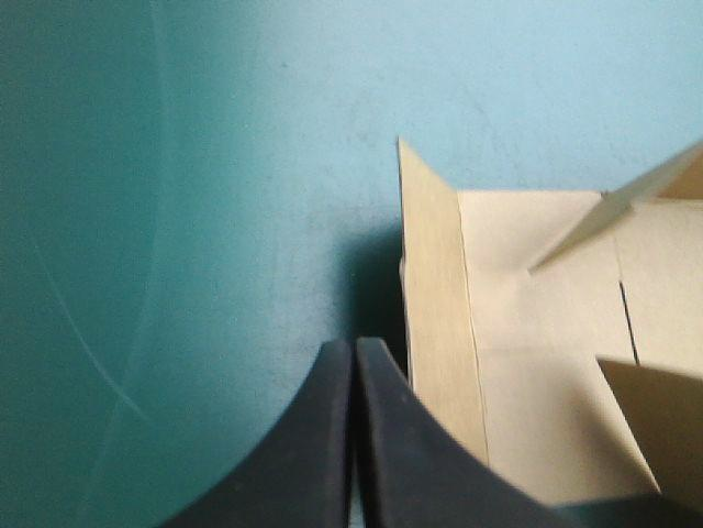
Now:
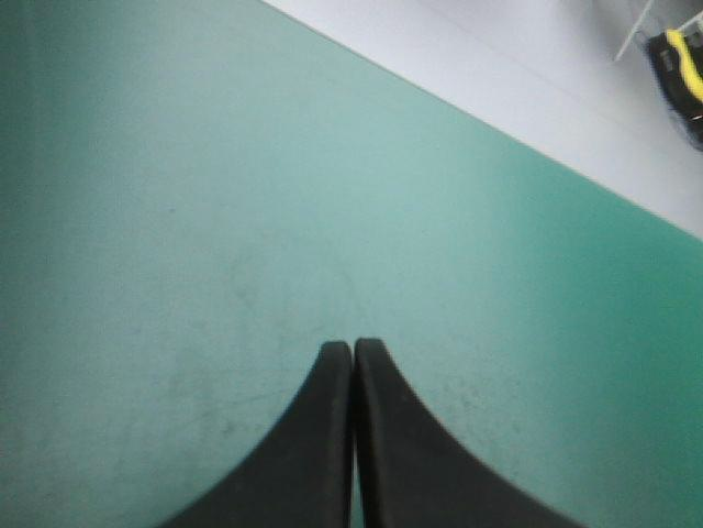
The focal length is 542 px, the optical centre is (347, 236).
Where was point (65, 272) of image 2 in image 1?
[199, 134]
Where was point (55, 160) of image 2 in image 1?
[174, 35]
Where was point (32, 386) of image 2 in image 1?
[188, 231]
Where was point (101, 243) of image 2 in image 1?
[225, 105]
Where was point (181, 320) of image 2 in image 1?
[307, 167]
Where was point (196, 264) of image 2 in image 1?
[314, 113]
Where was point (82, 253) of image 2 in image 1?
[210, 116]
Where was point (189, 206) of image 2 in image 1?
[301, 58]
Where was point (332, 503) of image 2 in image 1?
on the gripper
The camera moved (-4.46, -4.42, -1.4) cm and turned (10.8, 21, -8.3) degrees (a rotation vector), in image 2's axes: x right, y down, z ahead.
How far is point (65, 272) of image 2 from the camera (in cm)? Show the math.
In image 1: (199, 134)
Lens distortion: small
Corrected for the turn = (199, 134) rotated by (-10.8, -21, 8.3) degrees = (-30, 189)
Parallax in x = -30 − 65 = -95 px
Pixels from centre = -30 − 347 = -377 px
Depth = (focal length × move right − pixels from centre × move ahead) / parallax = (542 × (-4.46) − (-377) × (-1.4)) / (-95) = (-2417.32 − 527.8) / (-95) = -2945.12 / (-95) = 31.0 cm
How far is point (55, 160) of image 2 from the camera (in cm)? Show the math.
In image 1: (174, 35)
Lens distortion: small
Corrected for the turn = (174, 35) rotated by (-10.8, -21, 8.3) degrees = (-35, 77)
Parallax in x = -35 − 55 = -90 px
Pixels from centre = -35 − 347 = -382 px
Depth = (focal length × move right − pixels from centre × move ahead) / parallax = (542 × (-4.46) − (-382) × (-1.4)) / (-90) = (-2417.32 − 534.8) / (-90) = -2952.12 / (-90) = 32.8 cm
